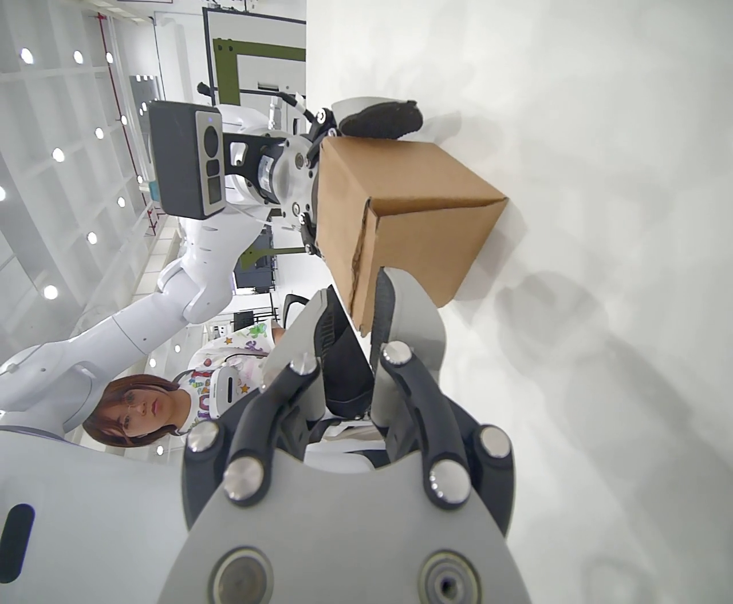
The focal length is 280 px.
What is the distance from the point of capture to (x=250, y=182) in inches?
9.69

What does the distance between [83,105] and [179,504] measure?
21.533 ft

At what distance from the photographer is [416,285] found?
10.3 cm

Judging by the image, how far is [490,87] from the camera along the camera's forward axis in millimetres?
138

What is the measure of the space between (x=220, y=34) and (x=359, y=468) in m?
1.634

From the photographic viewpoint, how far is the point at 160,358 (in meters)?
4.325

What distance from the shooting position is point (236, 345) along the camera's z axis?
0.862m

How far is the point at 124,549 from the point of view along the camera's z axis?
24.7 centimetres

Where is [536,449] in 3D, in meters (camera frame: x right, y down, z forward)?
(0.096, 0.090, 0.141)

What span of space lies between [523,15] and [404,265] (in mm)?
128

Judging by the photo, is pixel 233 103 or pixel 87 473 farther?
pixel 233 103

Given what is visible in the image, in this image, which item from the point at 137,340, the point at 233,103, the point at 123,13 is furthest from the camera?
the point at 123,13

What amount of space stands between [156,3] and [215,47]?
5717mm

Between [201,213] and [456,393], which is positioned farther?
[456,393]

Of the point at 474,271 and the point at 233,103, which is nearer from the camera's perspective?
the point at 474,271

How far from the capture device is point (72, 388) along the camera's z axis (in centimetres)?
38.4

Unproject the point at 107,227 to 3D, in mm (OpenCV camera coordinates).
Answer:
(-4594, -1044, 4619)

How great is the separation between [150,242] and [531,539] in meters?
7.025

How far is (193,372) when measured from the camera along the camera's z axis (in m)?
0.818

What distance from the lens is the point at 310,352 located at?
0.092 meters

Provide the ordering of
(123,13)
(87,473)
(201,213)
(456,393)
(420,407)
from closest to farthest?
1. (420,407)
2. (201,213)
3. (456,393)
4. (87,473)
5. (123,13)

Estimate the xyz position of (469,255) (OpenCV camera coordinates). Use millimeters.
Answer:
(64, -18, 162)

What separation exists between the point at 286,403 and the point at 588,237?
12.8 cm
